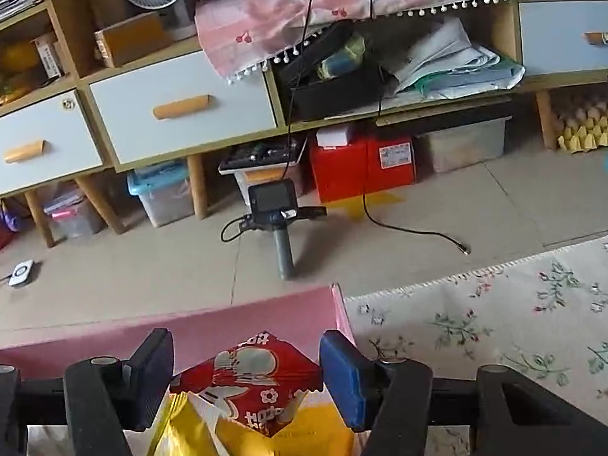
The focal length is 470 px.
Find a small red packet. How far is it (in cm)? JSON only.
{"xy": [255, 381], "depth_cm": 12.5}
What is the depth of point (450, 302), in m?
0.29
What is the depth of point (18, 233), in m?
1.33
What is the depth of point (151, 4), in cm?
94.1
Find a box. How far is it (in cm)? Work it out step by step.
Location: (372, 164)
Opposite edges: (314, 177), (412, 154)
Size in pixels = √((412 − 314)² + (177 − 154)²) = 101 px
Actual size ≈ 22.5 cm
Depth = focal length × actual size / size in pixels = 470 × 22.5 / 101 = 104.7 cm
